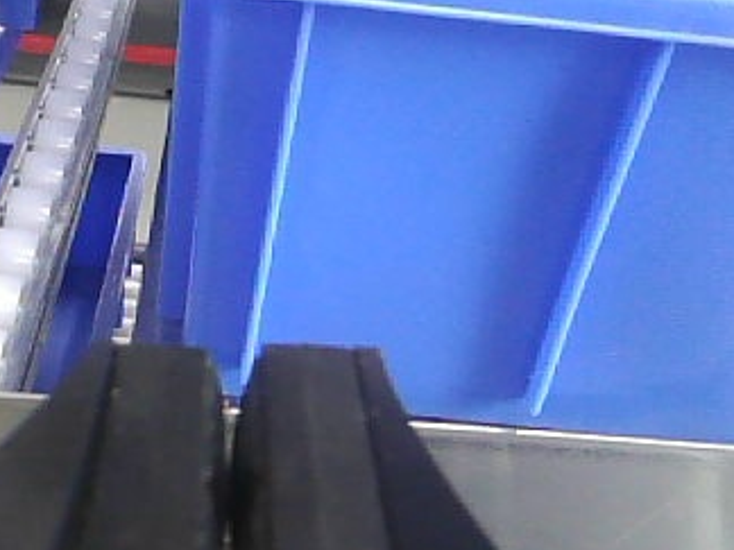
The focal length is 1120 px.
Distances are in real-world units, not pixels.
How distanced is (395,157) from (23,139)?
283mm

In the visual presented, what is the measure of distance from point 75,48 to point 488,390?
15.21 inches

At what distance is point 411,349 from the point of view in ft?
1.234

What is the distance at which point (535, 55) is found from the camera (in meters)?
0.310

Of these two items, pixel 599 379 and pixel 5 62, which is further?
pixel 5 62

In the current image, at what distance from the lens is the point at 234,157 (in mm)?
331

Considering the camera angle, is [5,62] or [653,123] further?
[5,62]

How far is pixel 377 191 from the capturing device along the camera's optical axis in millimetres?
337

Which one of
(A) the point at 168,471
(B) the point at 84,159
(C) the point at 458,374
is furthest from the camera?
(B) the point at 84,159

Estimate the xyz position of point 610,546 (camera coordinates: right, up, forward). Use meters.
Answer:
(0.085, -0.096, 0.430)

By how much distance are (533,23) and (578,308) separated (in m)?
0.106

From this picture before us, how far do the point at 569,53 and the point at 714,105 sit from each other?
0.046 m

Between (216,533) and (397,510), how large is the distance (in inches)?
0.57

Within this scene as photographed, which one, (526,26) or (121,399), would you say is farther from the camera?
(526,26)

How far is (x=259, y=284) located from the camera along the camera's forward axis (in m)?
0.353

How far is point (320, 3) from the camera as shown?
289mm

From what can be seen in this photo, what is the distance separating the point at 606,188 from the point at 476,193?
3.7 cm

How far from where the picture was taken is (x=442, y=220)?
34.4 centimetres

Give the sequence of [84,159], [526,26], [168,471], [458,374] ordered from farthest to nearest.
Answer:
[84,159]
[458,374]
[526,26]
[168,471]

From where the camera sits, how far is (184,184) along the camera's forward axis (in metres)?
0.357

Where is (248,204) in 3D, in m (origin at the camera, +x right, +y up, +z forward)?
(-0.036, 0.021, 0.340)

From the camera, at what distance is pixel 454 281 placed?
0.359 metres

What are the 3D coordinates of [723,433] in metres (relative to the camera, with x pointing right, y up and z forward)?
(0.120, -0.053, 0.412)
